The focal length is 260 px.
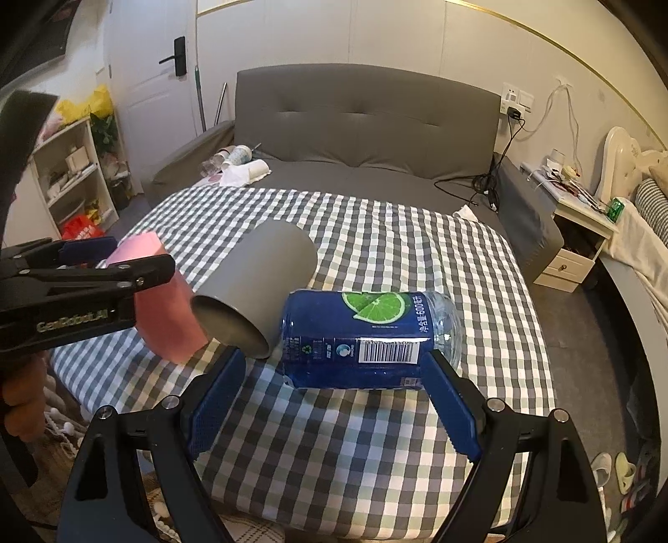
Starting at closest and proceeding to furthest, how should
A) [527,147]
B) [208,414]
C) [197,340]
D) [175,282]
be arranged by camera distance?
[208,414], [175,282], [197,340], [527,147]

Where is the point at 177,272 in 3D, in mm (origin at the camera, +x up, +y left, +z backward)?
(7, 118, -169)

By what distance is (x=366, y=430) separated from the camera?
6.23 inches

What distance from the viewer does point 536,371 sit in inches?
7.17

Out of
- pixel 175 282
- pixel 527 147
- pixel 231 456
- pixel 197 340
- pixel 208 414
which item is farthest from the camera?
pixel 527 147

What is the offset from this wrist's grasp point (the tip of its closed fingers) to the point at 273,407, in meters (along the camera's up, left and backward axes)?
(-0.055, 0.045, -0.039)

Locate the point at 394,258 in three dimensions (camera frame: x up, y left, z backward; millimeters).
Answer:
(25, -67, -283)

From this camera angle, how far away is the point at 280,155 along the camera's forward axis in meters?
1.04

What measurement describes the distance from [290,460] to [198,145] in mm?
1111

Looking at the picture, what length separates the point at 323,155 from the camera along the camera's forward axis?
3.299 ft

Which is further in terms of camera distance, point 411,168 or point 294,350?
point 411,168

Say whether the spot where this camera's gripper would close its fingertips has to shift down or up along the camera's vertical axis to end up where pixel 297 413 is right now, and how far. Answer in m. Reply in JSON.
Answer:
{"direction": "down", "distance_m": 0.058}

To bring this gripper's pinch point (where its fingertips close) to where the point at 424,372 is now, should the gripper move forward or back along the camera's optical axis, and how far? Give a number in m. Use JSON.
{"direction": "back", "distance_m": 0.024}

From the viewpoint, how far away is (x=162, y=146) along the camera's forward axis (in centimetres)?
123.3

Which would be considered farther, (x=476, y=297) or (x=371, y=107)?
(x=371, y=107)

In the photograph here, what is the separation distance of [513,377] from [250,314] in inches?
8.99

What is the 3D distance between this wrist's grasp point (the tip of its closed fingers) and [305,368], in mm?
27

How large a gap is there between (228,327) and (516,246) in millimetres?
852

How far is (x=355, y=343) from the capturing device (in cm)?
14.1

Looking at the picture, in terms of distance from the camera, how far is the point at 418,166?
94.8 cm

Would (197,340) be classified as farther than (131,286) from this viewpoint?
Yes

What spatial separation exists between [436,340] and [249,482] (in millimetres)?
153

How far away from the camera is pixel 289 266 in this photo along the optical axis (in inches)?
7.51

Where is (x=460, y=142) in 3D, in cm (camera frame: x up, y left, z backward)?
(56.3, -51.2, -84.5)

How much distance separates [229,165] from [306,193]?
28.04 inches

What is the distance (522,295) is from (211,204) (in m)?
0.46

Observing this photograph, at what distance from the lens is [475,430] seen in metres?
0.06
